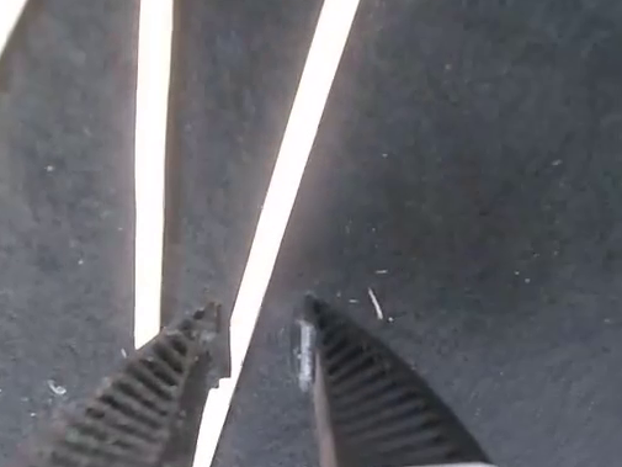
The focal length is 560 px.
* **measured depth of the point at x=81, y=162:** 11.7cm.
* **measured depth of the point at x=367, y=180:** 12.3cm.
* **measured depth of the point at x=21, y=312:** 13.4cm.
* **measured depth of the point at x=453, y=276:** 13.6cm.
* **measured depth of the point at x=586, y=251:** 13.4cm.
